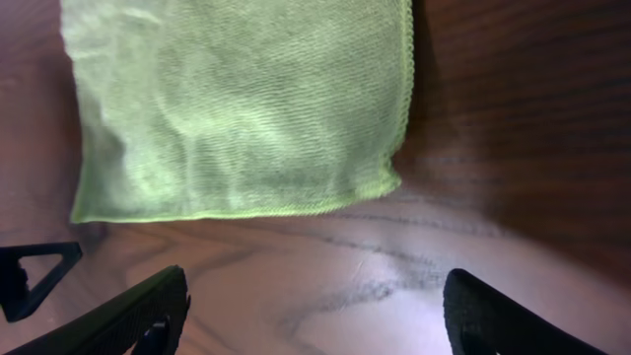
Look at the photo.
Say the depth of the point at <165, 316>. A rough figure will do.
8 cm
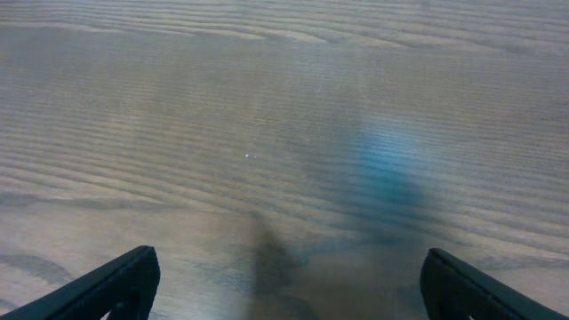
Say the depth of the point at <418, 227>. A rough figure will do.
18 cm
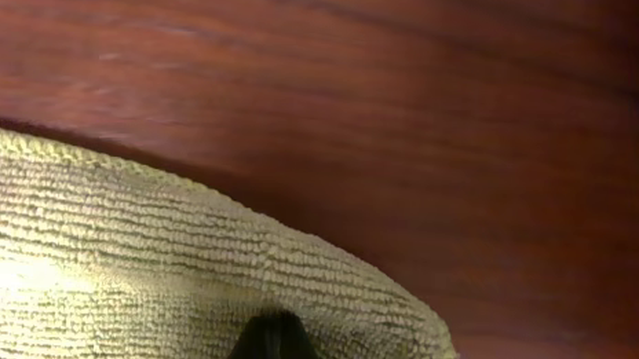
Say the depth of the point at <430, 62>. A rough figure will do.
10 cm
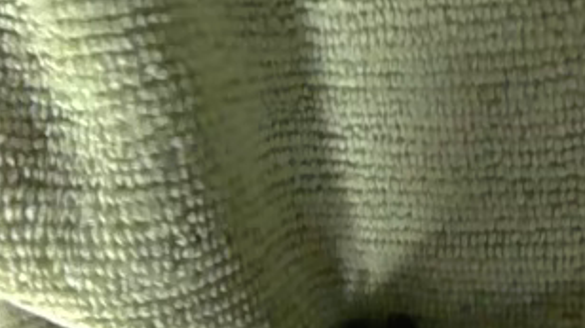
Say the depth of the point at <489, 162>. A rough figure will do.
8 cm
